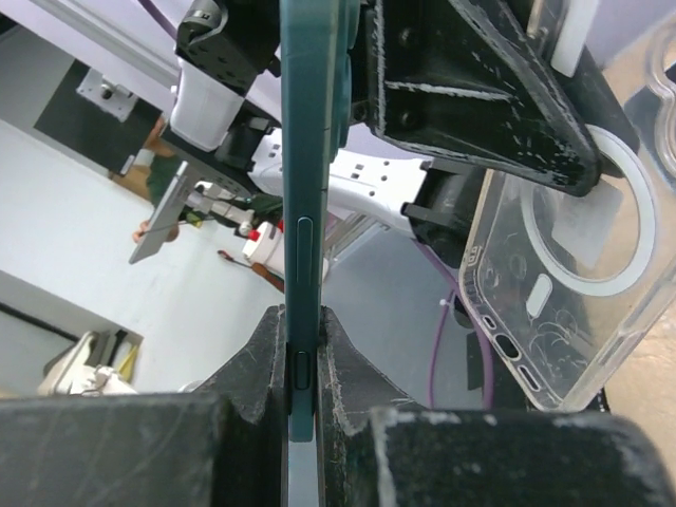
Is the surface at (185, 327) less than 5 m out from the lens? Yes
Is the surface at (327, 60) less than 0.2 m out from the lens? Yes
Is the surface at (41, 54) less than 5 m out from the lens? Yes
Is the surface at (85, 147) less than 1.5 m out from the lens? Yes
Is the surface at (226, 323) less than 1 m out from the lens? No
